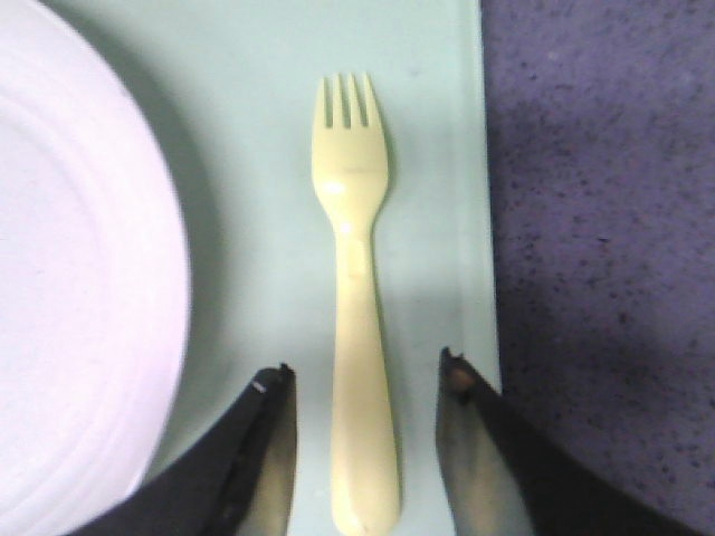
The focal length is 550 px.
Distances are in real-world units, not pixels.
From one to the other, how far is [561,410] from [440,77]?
0.122 metres

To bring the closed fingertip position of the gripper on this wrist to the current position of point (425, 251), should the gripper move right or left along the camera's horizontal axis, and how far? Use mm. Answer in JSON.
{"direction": "right", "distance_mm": 22}

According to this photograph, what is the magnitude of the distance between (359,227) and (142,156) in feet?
0.239

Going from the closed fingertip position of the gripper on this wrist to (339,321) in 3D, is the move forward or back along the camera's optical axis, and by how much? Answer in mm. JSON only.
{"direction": "forward", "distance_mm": 70}

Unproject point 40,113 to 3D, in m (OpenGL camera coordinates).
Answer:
(-0.111, 0.050, -0.197)

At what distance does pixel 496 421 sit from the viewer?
0.087 m

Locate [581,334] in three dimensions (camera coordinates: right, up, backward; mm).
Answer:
(77, -27, -187)

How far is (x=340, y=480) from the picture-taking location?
0.593ft

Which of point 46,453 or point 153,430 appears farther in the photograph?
point 46,453

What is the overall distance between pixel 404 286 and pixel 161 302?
0.262ft

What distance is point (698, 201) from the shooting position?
192mm

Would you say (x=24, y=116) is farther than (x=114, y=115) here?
Yes

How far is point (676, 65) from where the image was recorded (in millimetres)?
198

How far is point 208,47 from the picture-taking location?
201 mm

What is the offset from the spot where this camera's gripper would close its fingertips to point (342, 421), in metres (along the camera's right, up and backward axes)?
(-0.007, -0.023, -0.067)

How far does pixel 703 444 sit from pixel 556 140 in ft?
0.369

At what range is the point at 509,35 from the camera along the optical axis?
20.1 centimetres

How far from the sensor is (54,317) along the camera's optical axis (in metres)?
0.191

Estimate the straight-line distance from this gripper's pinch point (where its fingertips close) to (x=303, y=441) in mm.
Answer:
76

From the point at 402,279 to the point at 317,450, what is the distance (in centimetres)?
6.4

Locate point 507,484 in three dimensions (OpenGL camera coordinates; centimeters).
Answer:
(2.0, -2.9, -7.1)

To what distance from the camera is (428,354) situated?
0.610 feet

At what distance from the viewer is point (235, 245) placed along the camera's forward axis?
193 mm

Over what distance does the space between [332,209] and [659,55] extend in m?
0.130
